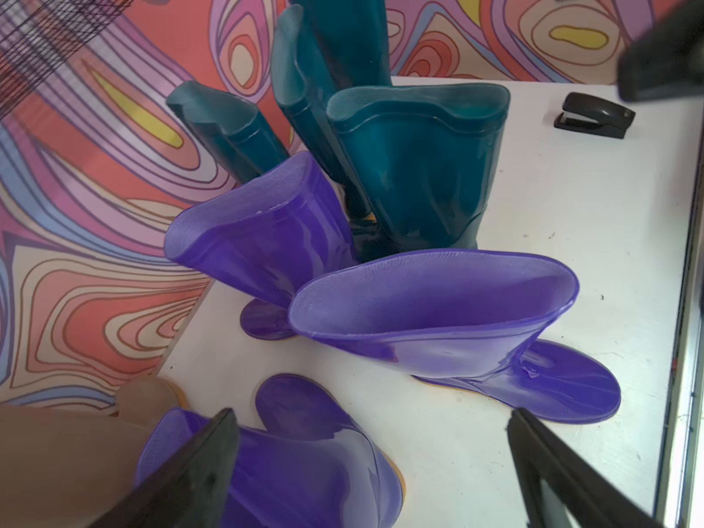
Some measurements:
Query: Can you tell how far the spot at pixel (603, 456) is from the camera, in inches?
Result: 12.1in
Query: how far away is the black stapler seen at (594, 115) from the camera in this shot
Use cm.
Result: 43.5cm
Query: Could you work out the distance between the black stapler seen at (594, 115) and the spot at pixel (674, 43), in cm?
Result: 50.1cm
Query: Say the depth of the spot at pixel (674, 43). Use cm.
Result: 6.9cm
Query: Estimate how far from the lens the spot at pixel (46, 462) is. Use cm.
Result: 29.6cm
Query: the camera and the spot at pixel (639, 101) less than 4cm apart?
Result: no
